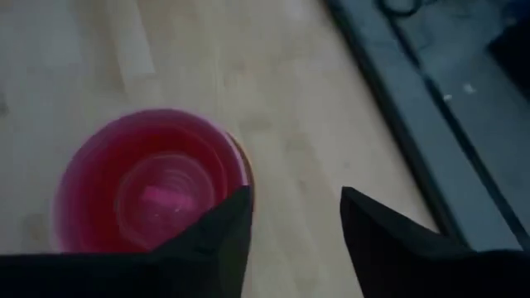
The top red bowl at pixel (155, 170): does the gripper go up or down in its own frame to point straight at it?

down

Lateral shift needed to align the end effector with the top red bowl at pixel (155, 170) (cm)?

11.7 left

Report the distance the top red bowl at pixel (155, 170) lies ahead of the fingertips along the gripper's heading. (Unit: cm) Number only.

14.0

